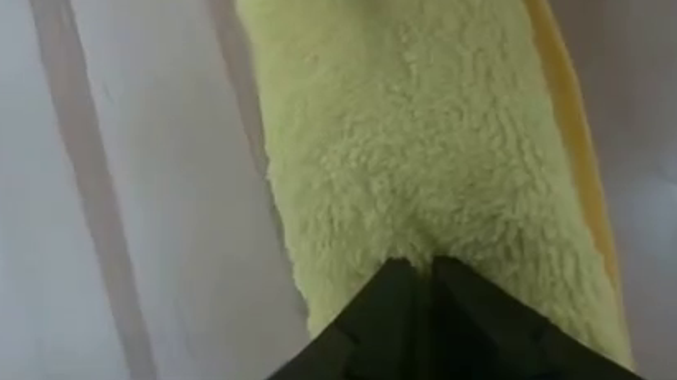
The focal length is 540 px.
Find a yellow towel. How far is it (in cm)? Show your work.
Location: (424, 170)
Endpoints: (268, 153), (578, 98)
Apparent size = sqrt((578 - 268)^2 + (153 - 98)^2) = 315 px
Actual size ≈ 6.6 cm
Depth = focal length * actual size / apparent size = 540 * 6.6 / 315 = 11.3 cm
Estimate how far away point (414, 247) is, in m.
0.103
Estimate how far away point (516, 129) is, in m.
0.105
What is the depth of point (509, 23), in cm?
11.0
